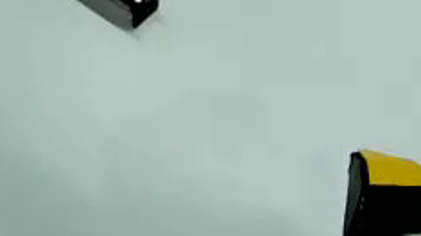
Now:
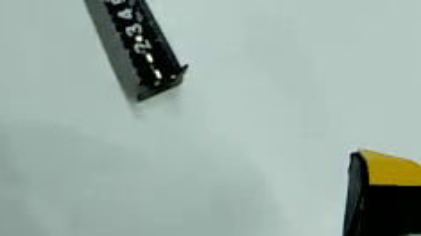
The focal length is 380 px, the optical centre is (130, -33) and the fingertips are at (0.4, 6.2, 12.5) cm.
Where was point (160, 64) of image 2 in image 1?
out of view
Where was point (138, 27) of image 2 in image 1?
out of view
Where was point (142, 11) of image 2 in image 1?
out of view
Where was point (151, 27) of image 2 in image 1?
out of view
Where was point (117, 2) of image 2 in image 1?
out of view
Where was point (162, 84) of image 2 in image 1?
[145, 6]
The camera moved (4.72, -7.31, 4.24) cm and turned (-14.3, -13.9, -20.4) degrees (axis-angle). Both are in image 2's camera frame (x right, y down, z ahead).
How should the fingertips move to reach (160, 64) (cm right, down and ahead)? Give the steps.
Same point in image 1: out of view, so can't triangulate
Depth ≈ 17.5 cm
Right of the camera = (x - centre x) · depth / focal length = (160 - 130) · 17.5 / 380 = 1.4 cm
Down from the camera = (y - centre y) · depth / focal length = (64 - (-33)) · 17.5 / 380 = 4.5 cm
From the fingertips = (right, down, depth) - fingertips = (1.4, 4.5, 17.5) - (0.4, 6.2, 12.5) = (1.0, -1.7, 5.0) cm
Between the fingers? no
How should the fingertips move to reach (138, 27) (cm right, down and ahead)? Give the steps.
Same point in image 1: out of view, so can't triangulate
Depth ≈ 18.7 cm
Right of the camera = (x - centre x) · depth / focal length = (138 - 130) · 18.7 / 380 = 0.4 cm
Down from the camera = (y - centre y) · depth / focal length = (27 - (-33)) · 18.7 / 380 = 3.0 cm
From the fingertips = (right, down, depth) - fingertips = (0.4, 3.0, 18.7) - (0.4, 6.2, 12.5) = (0.0, -3.2, 6.2) cm
Between the fingers? no
